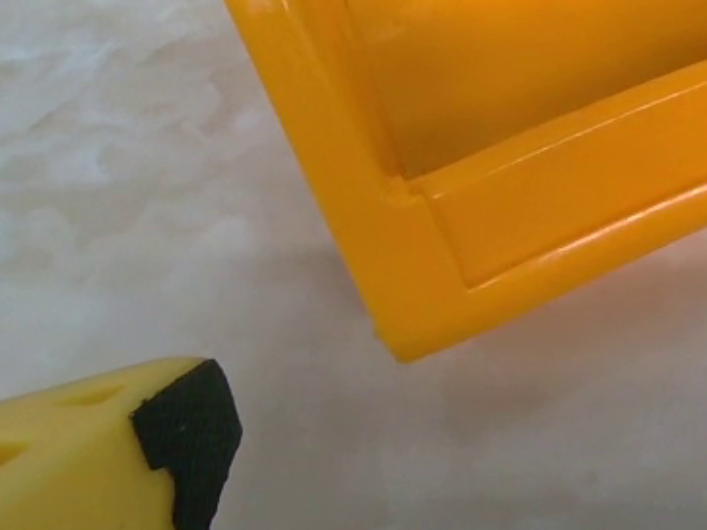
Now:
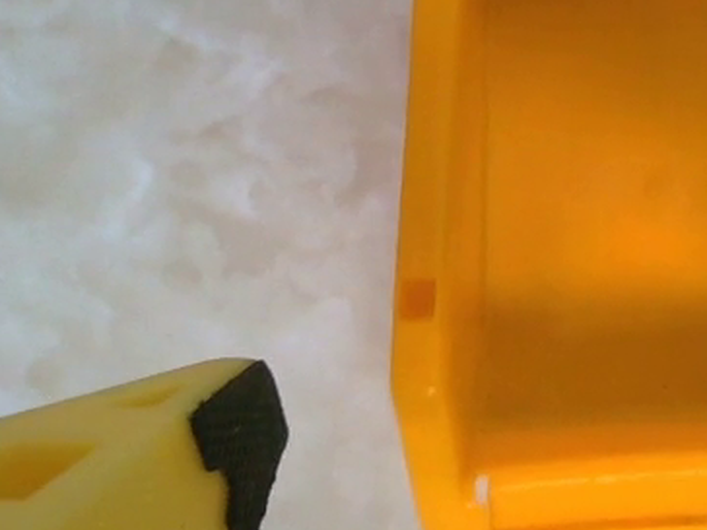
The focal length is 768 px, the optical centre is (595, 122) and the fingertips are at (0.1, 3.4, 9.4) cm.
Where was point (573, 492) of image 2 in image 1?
[542, 173]
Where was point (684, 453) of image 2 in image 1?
[655, 81]
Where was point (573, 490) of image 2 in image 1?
[540, 169]
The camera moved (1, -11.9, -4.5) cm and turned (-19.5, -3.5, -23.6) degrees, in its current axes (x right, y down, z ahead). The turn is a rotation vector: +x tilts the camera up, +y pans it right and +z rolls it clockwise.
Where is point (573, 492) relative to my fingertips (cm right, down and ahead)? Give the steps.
Match in image 1: (542, 173)
Lens distortion: small
With the camera's turn undone = (542, 173) rotated by (19.5, 3.5, 23.6) degrees = (625, -103)
Parallax in y = -103 - 492 = -595 px
Pixels from centre = -103 - 122 = -225 px
Depth = (focal length * move down - pixels from centre * move ahead) / parallax = (768 * (-11.9) - (-225) * (-4.5)) / (-595) = (-9139.2 - 1012.5) / (-595) = -10151.7 / (-595) = 17.1 cm
Right of the camera = (x - centre x) * depth / focal length = (573 - 595) * 17.1 / 768 = -0.5 cm
Down from the camera = (y - centre y) * depth / focal length = (492 - 122) * 17.1 / 768 = 8.2 cm
From the fingertips = (right, down, depth) - fingertips = (-0.5, 8.2, 17.1) - (0.1, 3.4, 9.4) = (-0.6, 4.8, 7.7) cm
If I closed now, would that point be between the fingertips? no
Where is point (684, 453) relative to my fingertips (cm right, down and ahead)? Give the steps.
Match in image 1: (655, 81)
Lens distortion: small
With the camera's turn undone = (655, 81) rotated by (19.5, 3.5, 23.6) degrees = (777, -149)
Parallax in y = -149 - 453 = -602 px
Pixels from centre = -149 - 122 = -271 px
Depth = (focal length * move down - pixels from centre * move ahead) / parallax = (768 * (-11.9) - (-271) * (-4.5)) / (-602) = (-9139.2 - 1219.5) / (-602) = -10358.7 / (-602) = 17.2 cm
Right of the camera = (x - centre x) * depth / focal length = (684 - 595) * 17.2 / 768 = 2.0 cm
Down from the camera = (y - centre y) * depth / focal length = (453 - 122) * 17.2 / 768 = 7.4 cm
From the fingertips = (right, down, depth) - fingertips = (2.0, 7.4, 17.2) - (0.1, 3.4, 9.4) = (1.9, 4.0, 7.8) cm
If I closed now, would that point be between the fingertips? no
